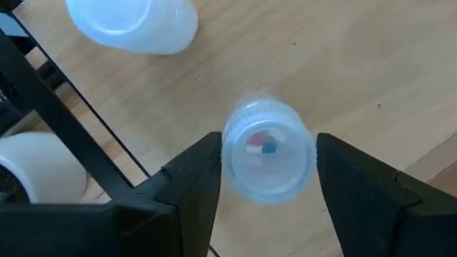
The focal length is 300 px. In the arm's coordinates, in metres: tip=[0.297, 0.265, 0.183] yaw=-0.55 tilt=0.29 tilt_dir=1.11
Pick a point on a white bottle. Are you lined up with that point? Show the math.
White bottle: pixel (128, 2)
Where the gripper would land: (275, 147)
Offset right in the picture ≈ -0.048 m
Offset up in the picture ≈ 0.049 m
Picture right, in the arm's axes = (cos(yaw), sin(yaw)) = (cos(-0.55), sin(-0.55)) = (0.853, -0.523)
Picture up, in the arm's axes = (-sin(yaw), cos(yaw)) = (0.523, 0.853)
Move = offset right × picture right + offset up × picture up = -0.048 × (0.853, -0.523) + 0.049 × (0.523, 0.853) = (-0.015, 0.067) m
Goal = tip + move = (0.297, 0.265) + (-0.015, 0.067) = (0.282, 0.332) m
Distance to move = √((-0.015)² + 0.067²) = 0.069 m
Lined up (within 0.02 m)? 0.069 ≥ 0.02, so no
